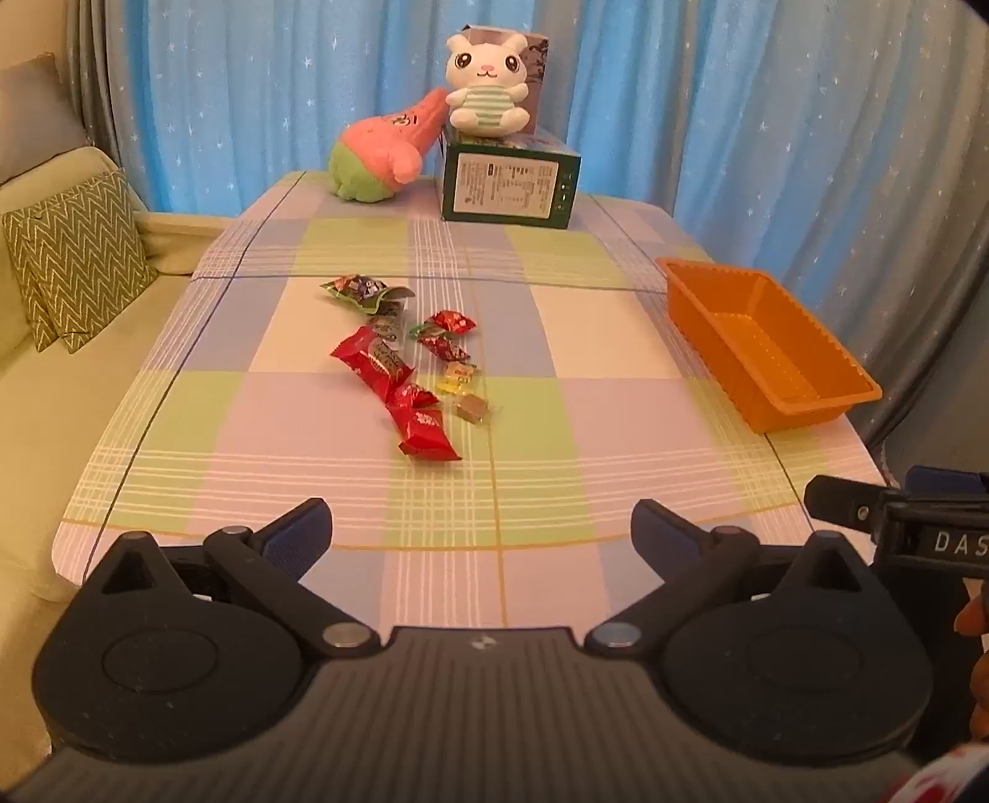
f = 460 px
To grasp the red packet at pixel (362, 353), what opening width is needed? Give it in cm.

approx. 3.5 cm

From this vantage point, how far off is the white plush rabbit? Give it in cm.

approx. 56.4 cm

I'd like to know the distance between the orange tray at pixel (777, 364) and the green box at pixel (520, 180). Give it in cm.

approx. 45.2 cm

